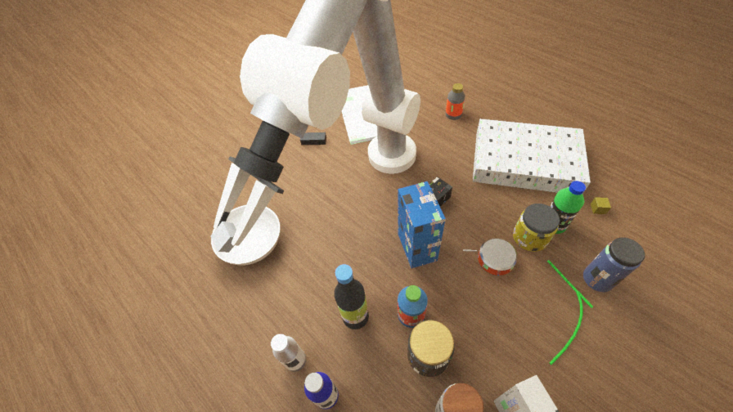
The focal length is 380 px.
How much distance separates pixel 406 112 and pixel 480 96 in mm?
453

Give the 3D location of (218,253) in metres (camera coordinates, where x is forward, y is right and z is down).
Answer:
(0.918, -0.360, 0.117)

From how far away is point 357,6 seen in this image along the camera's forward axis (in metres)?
0.566

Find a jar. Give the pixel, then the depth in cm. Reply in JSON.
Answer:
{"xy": [613, 264], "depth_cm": 75.3}

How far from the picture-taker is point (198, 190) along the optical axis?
3.588 feet

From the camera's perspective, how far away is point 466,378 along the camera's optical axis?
0.761 meters

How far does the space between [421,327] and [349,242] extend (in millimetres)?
313

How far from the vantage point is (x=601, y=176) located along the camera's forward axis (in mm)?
1027

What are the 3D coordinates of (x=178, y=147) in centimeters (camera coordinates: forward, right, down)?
(120.3, -60.0, -18.7)

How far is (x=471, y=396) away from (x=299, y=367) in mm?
350

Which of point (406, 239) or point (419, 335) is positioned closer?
point (419, 335)

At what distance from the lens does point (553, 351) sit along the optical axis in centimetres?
78.0

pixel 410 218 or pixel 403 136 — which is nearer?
pixel 410 218

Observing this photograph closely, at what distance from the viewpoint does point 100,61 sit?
1.520m

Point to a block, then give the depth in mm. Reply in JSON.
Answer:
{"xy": [313, 138], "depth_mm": 1153}

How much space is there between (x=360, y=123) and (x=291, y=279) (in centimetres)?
54.5

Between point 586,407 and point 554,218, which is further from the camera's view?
point 554,218

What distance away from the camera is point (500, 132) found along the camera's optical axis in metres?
1.070

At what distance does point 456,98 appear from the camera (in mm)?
1127
